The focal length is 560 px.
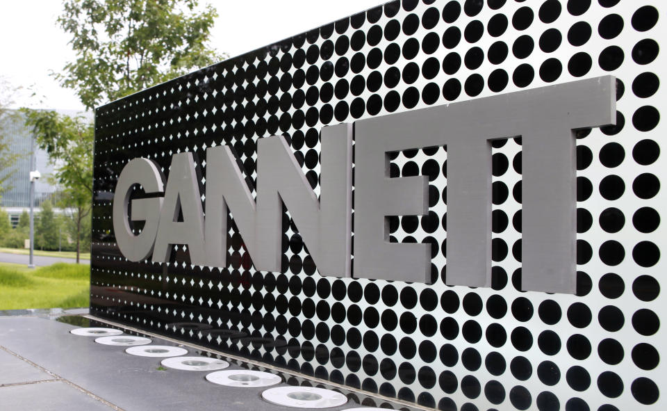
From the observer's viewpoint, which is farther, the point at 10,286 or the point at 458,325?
the point at 10,286

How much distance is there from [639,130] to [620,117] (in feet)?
0.37

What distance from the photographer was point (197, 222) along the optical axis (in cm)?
565

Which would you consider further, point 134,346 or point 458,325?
point 134,346

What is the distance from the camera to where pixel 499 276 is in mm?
3309

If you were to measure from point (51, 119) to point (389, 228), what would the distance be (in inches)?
386

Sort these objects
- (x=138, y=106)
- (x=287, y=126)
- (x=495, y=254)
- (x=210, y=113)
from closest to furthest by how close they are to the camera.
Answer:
(x=495, y=254) < (x=287, y=126) < (x=210, y=113) < (x=138, y=106)

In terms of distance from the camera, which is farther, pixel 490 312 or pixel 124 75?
pixel 124 75

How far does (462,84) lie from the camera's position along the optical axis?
359 centimetres

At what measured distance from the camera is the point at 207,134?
580 centimetres

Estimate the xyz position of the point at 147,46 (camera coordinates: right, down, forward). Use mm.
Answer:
(-3872, -3314, 11703)

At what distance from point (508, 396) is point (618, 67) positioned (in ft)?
6.26

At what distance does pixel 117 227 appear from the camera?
7102 mm

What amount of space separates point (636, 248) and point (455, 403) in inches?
56.5

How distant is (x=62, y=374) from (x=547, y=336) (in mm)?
3565

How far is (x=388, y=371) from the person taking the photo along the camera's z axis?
154 inches

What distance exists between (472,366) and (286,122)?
2519mm

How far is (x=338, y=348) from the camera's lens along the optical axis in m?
4.26

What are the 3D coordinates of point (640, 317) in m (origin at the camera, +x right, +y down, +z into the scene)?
(1.52, 0.55, 2.78)

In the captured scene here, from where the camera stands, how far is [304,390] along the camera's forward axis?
13.2ft

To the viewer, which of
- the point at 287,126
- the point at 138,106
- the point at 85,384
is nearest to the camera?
the point at 85,384

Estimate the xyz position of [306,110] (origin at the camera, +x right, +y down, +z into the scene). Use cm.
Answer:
(-23, -78, 463)

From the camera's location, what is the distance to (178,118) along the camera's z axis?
6293 millimetres
